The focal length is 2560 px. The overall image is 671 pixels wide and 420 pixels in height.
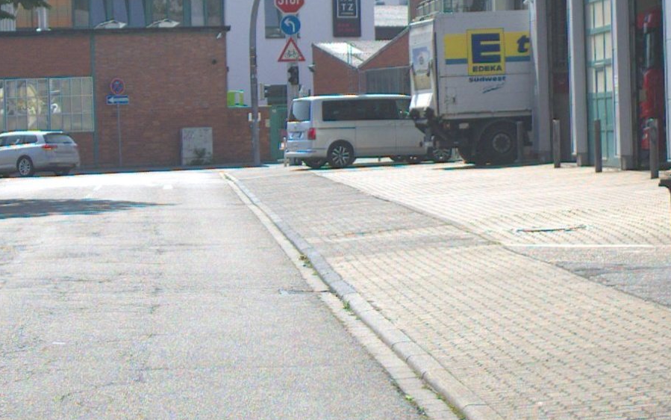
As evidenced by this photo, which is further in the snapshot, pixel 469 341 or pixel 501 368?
pixel 469 341

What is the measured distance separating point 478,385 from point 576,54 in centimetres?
4595

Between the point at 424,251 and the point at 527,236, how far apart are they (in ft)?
4.31

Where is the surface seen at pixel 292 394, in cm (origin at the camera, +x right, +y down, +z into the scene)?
(-24, 103, 1437)

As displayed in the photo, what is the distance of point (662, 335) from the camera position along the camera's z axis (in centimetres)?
1598

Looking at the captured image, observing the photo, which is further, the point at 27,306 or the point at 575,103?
the point at 575,103

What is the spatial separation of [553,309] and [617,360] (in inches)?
137

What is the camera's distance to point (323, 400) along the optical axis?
14.0m

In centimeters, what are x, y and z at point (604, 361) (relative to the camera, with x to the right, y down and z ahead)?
(156, 87, 1493)

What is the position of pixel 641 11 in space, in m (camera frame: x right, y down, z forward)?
(5.76, -3.72, 48.49)

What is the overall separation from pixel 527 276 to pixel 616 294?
8.03 feet

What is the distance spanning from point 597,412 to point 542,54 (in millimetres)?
48248

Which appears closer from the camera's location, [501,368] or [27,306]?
[501,368]

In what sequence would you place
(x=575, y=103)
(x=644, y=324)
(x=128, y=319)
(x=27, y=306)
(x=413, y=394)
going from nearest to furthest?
(x=413, y=394) < (x=644, y=324) < (x=128, y=319) < (x=27, y=306) < (x=575, y=103)

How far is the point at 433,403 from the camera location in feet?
45.6

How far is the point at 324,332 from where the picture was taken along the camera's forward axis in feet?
60.0

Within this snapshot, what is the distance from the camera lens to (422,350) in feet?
54.7

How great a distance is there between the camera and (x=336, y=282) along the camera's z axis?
23751 mm

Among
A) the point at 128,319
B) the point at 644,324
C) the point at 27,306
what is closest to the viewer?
the point at 644,324

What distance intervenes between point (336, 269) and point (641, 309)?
795cm

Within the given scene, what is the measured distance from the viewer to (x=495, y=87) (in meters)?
60.5

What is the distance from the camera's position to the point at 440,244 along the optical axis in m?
27.4

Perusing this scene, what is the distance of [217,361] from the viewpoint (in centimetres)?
1626
